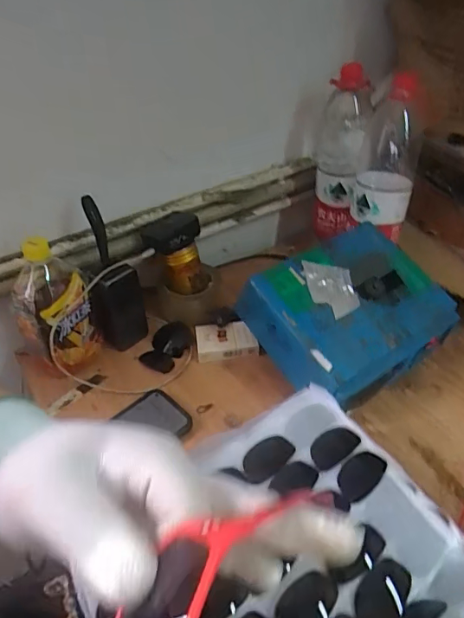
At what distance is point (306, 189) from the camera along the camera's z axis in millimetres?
898

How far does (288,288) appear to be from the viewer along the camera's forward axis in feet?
2.045

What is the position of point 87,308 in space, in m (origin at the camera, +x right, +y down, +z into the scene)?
(-0.196, -0.001, 0.655)

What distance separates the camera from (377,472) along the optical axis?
44.3 cm

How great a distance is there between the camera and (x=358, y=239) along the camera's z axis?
2.201 feet

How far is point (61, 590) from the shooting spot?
17.54 inches

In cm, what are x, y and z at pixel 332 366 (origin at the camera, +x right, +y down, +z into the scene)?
(11.9, 6.8, 57.4)

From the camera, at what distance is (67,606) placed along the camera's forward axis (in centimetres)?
44.6

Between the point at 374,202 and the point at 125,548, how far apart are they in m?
0.679

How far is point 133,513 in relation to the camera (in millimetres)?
191

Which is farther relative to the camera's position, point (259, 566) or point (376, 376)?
point (376, 376)

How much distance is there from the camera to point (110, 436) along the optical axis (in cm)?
21.9

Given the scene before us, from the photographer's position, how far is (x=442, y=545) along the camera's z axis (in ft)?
1.297

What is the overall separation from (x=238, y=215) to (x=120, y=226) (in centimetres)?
21.9

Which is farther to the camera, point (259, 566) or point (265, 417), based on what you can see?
point (265, 417)

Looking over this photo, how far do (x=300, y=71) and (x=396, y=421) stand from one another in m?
0.484

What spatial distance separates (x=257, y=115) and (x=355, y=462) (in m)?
0.550

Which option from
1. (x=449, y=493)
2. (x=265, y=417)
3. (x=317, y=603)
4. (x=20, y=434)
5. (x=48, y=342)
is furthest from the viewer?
(x=48, y=342)

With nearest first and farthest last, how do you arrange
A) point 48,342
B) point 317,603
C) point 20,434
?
point 20,434 → point 317,603 → point 48,342

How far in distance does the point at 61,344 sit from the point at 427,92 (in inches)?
24.49

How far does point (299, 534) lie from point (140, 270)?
59.1 cm

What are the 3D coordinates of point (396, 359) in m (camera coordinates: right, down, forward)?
(0.198, 0.061, 0.587)

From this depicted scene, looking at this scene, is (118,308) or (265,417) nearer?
(265,417)
